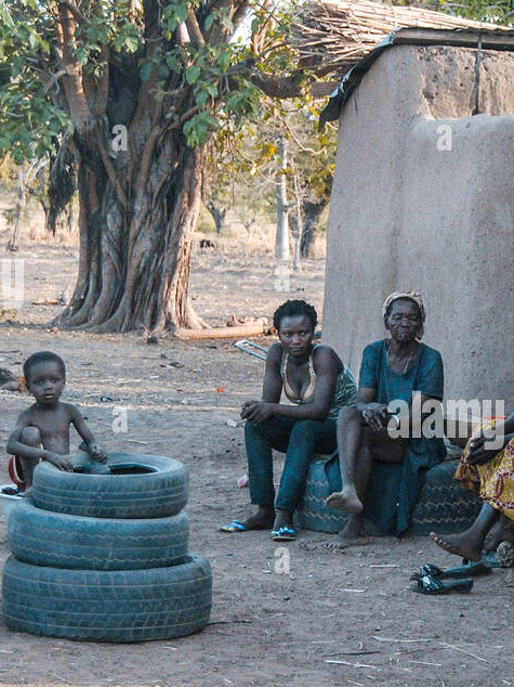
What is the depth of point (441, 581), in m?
6.840
